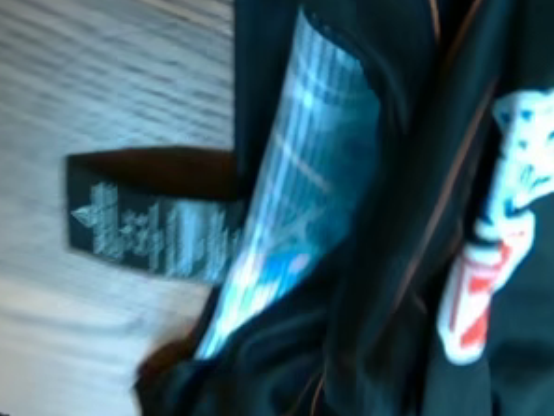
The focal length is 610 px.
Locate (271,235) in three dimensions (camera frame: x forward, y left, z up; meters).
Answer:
(0.145, 0.002, -0.007)

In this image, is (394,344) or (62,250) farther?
(62,250)

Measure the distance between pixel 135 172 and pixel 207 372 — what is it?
0.07m

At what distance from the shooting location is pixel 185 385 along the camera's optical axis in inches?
6.95

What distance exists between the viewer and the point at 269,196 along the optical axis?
0.14 m

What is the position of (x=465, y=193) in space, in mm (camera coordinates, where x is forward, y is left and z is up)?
(104, -32, 2)

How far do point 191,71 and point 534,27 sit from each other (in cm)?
6.8

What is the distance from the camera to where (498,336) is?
146 millimetres

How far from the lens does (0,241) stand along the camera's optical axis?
0.16 meters

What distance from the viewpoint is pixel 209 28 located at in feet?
0.41

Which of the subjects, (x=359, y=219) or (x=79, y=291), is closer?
(x=359, y=219)

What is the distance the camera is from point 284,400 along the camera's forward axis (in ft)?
0.51

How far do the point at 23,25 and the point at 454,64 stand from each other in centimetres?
8.6

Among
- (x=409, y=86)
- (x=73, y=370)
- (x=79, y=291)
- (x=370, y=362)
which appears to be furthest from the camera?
(x=73, y=370)

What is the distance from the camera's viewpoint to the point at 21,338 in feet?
0.60

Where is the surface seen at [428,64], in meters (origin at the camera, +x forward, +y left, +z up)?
(0.100, -0.024, 0.023)

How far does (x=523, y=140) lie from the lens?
0.10 meters

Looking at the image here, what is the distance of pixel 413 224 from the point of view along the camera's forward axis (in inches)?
4.19

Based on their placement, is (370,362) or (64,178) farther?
(64,178)

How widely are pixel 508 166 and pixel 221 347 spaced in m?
0.10

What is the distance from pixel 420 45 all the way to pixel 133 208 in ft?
0.26

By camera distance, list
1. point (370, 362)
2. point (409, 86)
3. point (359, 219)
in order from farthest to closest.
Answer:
point (359, 219)
point (370, 362)
point (409, 86)
